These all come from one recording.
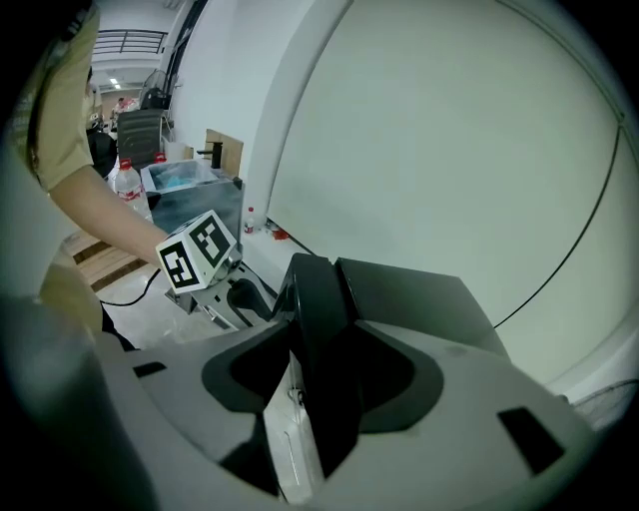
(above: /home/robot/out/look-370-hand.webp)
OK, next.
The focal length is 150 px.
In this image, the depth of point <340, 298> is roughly 12.0 centimetres.
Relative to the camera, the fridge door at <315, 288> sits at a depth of 12.0 centimetres.
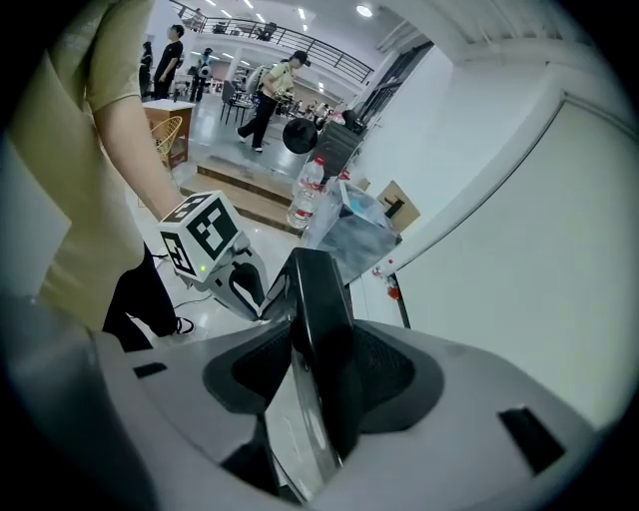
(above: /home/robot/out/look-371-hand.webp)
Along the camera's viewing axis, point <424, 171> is 99.2 centimetres out.
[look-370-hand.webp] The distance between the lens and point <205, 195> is 63.2 centimetres.
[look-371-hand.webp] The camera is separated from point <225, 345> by 6.4 centimetres.
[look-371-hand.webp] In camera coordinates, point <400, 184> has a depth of 122.1 centimetres.
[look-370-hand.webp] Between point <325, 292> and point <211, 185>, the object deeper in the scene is point <211, 185>.
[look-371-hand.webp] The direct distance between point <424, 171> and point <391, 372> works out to 138.3 centimetres.
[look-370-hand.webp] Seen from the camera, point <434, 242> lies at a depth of 62.5 centimetres.
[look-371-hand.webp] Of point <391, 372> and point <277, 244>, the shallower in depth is point <391, 372>.
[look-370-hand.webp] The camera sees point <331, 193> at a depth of 79.8 centimetres.
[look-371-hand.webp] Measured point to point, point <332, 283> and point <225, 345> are 8.4 centimetres apart.
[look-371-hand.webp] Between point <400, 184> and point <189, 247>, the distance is 149.8 centimetres.
